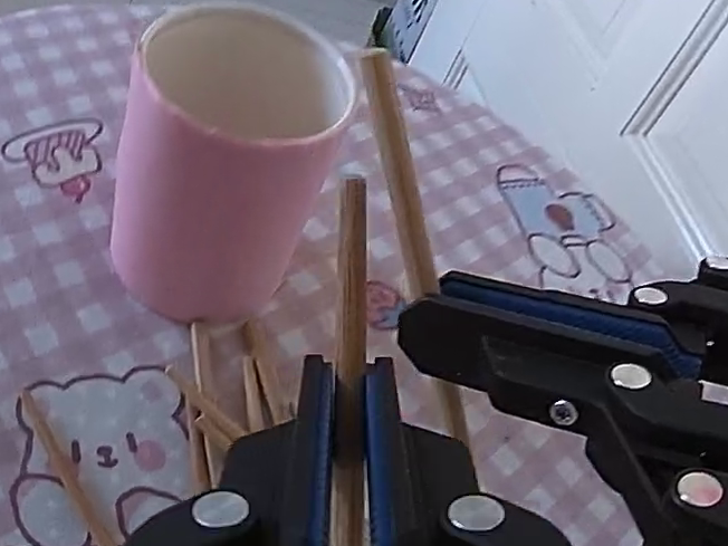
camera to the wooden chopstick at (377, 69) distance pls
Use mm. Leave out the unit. 198
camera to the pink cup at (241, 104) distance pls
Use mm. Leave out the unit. 272
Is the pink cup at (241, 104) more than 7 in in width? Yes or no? no
